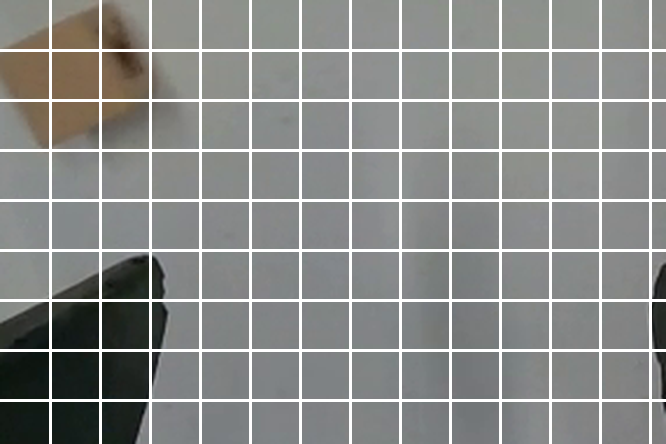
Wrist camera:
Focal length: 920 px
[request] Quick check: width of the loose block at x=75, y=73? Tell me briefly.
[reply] The true width of the loose block at x=75, y=73 is 0.040 metres.
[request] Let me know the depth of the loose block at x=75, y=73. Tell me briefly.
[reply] The estimated depth of the loose block at x=75, y=73 from the camera is 0.256 metres.
